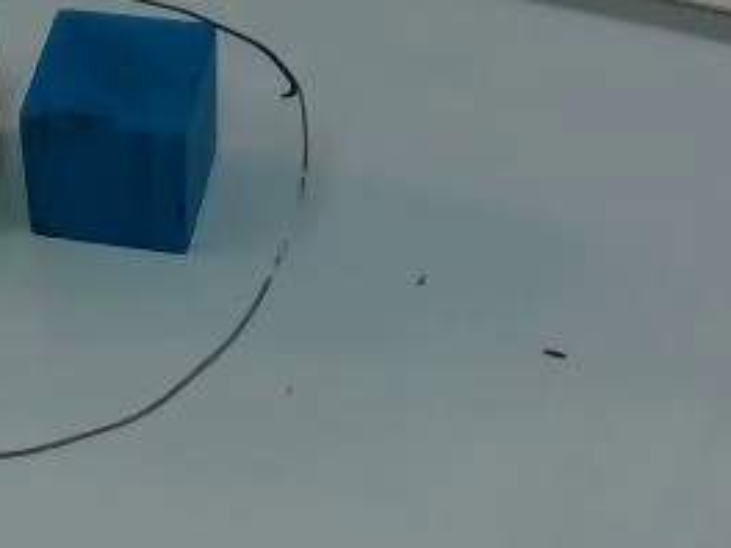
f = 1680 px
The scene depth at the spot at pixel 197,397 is 46.5 cm.
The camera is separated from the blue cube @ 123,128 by 46.5 cm.
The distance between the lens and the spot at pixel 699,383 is 48.1 cm.
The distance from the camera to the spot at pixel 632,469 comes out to 45.9 cm.
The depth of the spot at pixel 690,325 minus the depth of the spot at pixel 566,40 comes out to -8.6 cm.
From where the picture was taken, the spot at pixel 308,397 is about 46.8 cm away.
